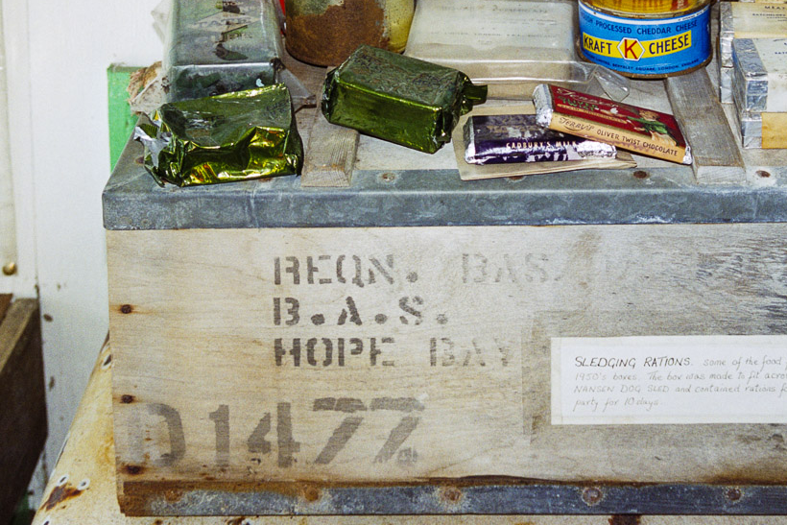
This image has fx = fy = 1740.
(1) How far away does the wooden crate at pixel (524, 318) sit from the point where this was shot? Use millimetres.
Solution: 1190 mm
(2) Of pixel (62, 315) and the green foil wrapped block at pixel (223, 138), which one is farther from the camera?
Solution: pixel (62, 315)
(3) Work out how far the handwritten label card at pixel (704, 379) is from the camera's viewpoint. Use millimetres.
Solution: 1194 mm
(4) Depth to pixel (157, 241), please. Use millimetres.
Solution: 1168 mm
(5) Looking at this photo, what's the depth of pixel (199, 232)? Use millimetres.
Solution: 1167 mm
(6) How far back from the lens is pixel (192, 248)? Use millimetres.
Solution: 1170 mm
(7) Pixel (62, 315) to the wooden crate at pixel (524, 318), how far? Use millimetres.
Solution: 687 mm
